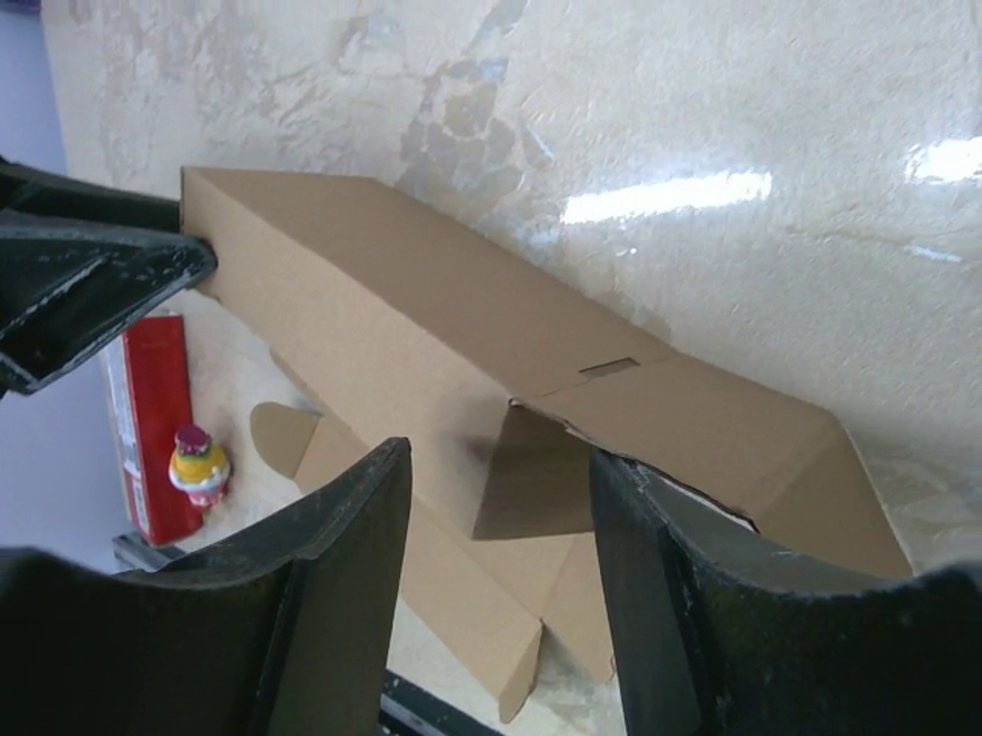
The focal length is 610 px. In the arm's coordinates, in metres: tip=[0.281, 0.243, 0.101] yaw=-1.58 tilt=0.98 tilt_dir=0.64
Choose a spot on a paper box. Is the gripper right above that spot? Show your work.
Paper box: pixel (384, 292)
Where the gripper would land: (498, 449)
Error right in the picture: about -0.044 m
Error up in the picture: about 0.039 m
Picture right, in the arm's axes = (cos(yaw), sin(yaw)) = (cos(-1.58), sin(-1.58)) = (-0.009, -1.000)
Picture up, in the arm's axes = (-sin(yaw), cos(yaw)) = (1.000, -0.009)
Move = error right * picture right + error up * picture up = -0.044 * (-0.009, -1.000) + 0.039 * (1.000, -0.009) = (0.039, 0.044) m
Target = tip + move = (0.281, 0.243) + (0.039, 0.044) = (0.320, 0.287) m
Distance to move = sqrt(0.039^2 + 0.044^2) = 0.059 m
Lined up (within 0.02 m)? 0.059 >= 0.02, so no
